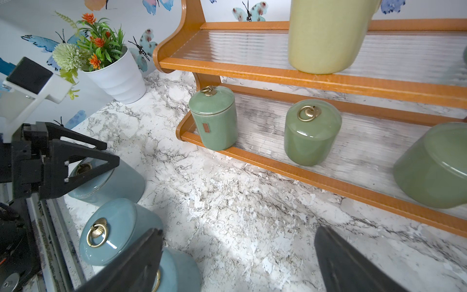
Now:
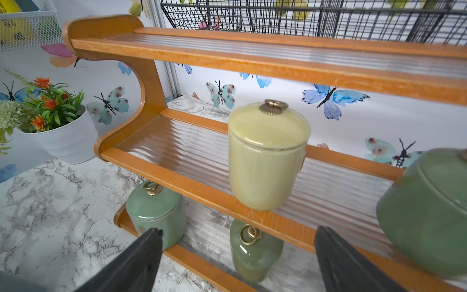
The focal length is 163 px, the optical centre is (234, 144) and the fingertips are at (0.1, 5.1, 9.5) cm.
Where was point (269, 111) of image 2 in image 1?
out of view
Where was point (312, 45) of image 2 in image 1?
out of view
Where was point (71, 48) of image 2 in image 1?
out of view
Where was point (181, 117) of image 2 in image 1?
[222, 26]
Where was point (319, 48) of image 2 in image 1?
out of view
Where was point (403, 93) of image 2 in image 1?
out of view
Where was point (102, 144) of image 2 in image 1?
[158, 53]
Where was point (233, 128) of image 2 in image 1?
out of view
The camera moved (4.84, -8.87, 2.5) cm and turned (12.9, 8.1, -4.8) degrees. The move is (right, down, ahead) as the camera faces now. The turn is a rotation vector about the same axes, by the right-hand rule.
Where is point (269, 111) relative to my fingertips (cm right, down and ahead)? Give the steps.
Same point in image 1: out of view, so can't triangulate
Depth by eye ≈ 15.0 cm
Right of the camera = (x - centre x) * depth / focal length = (269 - 234) * 15.0 / 163 = 3.2 cm
Down from the camera = (y - centre y) * depth / focal length = (111 - 144) * 15.0 / 163 = -3.0 cm
Offset = (right, down, depth) - fingertips = (3.2, -3.0, 15.0) - (0.1, 5.1, 9.5) = (3.1, -8.1, 5.5) cm
Between the fingers? no
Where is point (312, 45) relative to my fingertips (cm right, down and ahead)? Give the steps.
Same point in image 1: out of view, so can't triangulate
Depth by eye ≈ 17.1 cm
Right of the camera ≈ 8.1 cm
Down from the camera ≈ -9.7 cm
Offset = (right, down, depth) - fingertips = (8.1, -9.7, 17.1) - (0.1, 5.1, 9.5) = (8.0, -14.8, 7.6) cm
Between the fingers? no
